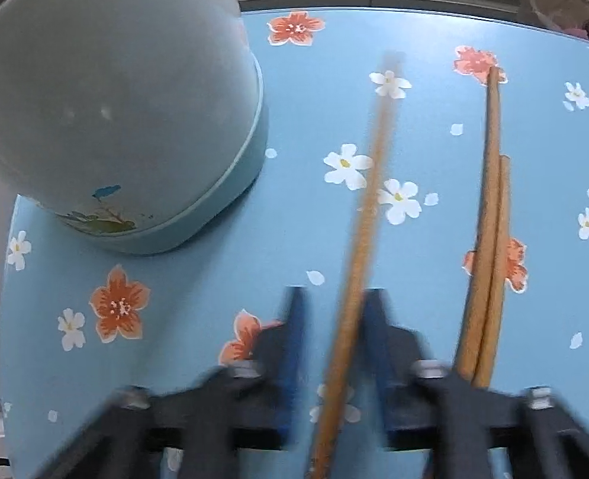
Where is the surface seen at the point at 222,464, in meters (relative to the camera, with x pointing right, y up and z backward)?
(-0.014, -0.041, -0.057)

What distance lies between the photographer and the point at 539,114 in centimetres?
14.6

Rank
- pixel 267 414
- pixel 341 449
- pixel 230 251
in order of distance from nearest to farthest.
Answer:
pixel 267 414, pixel 341 449, pixel 230 251

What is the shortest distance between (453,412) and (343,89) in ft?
0.460

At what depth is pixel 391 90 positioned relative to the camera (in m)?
0.155

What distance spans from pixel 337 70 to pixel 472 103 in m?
0.068

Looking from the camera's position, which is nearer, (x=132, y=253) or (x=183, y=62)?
(x=183, y=62)

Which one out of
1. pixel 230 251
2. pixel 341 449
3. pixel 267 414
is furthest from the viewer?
pixel 230 251

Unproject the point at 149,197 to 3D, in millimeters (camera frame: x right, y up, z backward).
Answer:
(-44, 12, -104)

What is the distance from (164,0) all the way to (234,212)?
0.303 ft

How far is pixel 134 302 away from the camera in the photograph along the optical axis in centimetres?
13.9

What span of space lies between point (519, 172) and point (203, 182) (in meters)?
0.133

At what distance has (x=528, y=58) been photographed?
0.156m

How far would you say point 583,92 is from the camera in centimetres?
14.8

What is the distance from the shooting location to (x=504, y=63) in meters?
0.156

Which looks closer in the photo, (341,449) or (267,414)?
(267,414)

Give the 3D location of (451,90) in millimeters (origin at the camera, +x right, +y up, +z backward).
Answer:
(74, 71, -153)

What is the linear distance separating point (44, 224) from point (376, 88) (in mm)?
176

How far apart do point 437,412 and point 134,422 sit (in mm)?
65

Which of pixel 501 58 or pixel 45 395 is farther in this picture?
pixel 501 58

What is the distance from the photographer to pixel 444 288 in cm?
13.0

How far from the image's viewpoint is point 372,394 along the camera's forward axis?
12.3 cm

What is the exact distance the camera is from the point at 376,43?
0.163 metres
